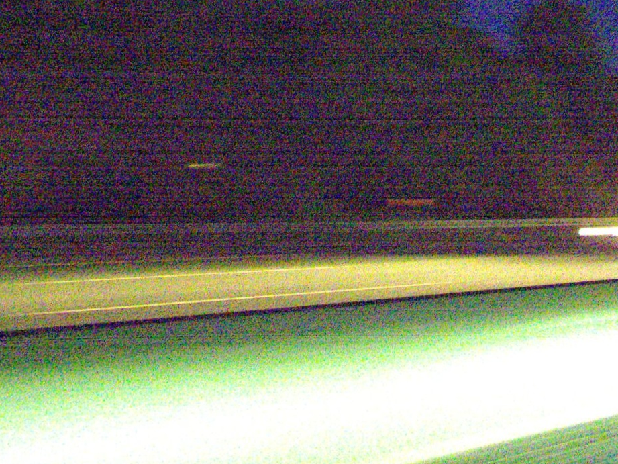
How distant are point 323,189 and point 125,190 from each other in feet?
26.1

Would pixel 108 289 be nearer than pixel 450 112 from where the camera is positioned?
Yes

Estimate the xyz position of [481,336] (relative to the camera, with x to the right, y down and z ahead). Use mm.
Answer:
(1059, 611, 4024)

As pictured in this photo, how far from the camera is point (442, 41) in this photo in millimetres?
28331

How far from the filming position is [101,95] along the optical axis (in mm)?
25655

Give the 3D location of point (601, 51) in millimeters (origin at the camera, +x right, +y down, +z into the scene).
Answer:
(18189, -10732, 39036)

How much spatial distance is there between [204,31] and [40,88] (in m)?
6.73

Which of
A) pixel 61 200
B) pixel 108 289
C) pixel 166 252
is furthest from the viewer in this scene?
pixel 61 200

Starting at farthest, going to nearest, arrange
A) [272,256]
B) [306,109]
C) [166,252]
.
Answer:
[306,109] > [166,252] > [272,256]

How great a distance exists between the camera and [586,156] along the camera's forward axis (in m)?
33.3

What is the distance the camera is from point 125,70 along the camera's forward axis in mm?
23238

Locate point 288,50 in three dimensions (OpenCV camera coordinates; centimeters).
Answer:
(-92, -784, 2935)

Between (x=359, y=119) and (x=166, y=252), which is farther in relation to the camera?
(x=359, y=119)

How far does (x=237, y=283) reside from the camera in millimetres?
11237

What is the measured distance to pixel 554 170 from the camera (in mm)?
30172

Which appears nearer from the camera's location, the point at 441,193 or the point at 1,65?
the point at 1,65

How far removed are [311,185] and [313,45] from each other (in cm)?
944

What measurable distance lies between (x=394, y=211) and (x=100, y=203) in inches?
484

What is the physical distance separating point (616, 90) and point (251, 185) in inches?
1199

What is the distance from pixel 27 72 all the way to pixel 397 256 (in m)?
15.3

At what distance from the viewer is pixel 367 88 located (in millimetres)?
25324

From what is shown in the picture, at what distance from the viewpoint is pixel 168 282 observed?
453 inches

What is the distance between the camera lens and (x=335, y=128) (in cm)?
3175
